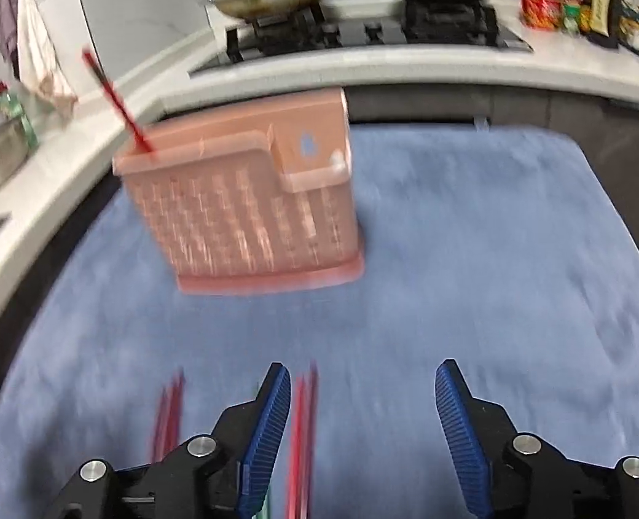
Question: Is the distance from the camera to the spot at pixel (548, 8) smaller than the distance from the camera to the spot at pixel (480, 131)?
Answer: no

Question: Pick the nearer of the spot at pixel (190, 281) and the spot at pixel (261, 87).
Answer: the spot at pixel (190, 281)

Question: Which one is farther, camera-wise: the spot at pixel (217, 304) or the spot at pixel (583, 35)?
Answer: the spot at pixel (583, 35)

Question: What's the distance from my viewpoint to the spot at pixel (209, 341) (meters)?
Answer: 0.318 meters

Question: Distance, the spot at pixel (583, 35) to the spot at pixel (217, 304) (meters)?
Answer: 1.152 meters

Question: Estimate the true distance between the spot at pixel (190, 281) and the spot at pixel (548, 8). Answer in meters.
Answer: 1.087 meters

